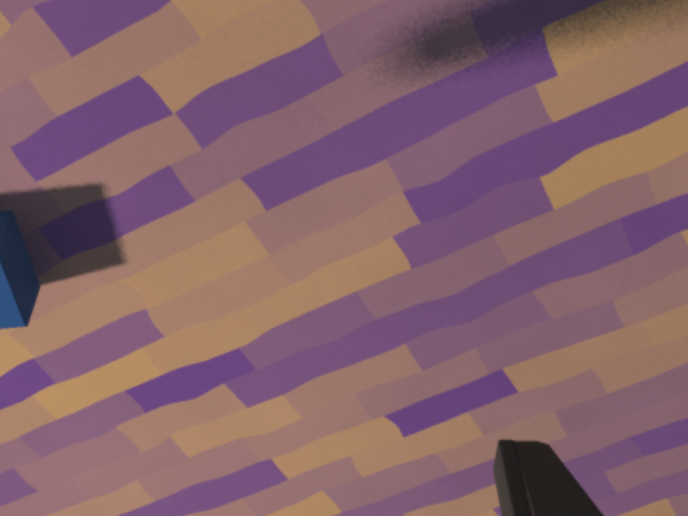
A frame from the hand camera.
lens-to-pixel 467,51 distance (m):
0.16
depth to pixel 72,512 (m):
0.24
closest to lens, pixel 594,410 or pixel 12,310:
pixel 12,310
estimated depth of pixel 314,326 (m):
0.20
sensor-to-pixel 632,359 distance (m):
0.21
